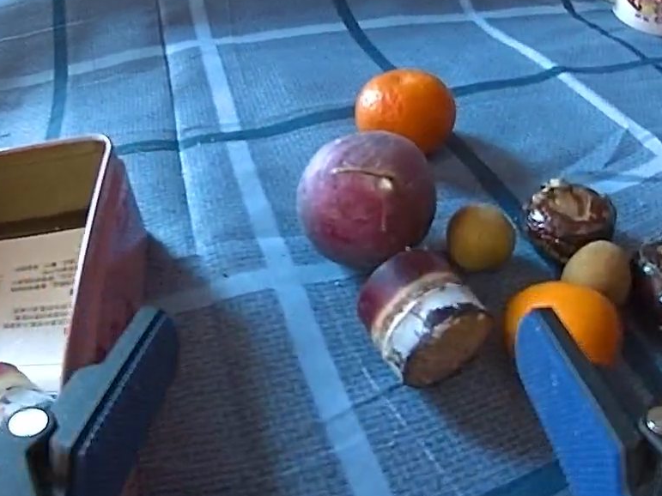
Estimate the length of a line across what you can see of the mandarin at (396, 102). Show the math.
Physical size ≈ 4.7 cm
Edges: (361, 88), (454, 125)
Size in the image = √((454 − 361)² + (125 − 88)²) = 100 px
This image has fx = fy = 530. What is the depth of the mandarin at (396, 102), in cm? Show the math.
Depth = focal length × physical size ÷ size in the image = 530 × 4.7 ÷ 100 = 24.9 cm
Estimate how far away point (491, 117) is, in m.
0.28
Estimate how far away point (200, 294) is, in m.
0.19
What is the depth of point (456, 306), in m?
0.14
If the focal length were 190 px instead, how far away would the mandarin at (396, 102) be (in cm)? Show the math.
Depth = focal length × physical size ÷ size in the image = 190 × 4.7 ÷ 100 = 8.9 cm
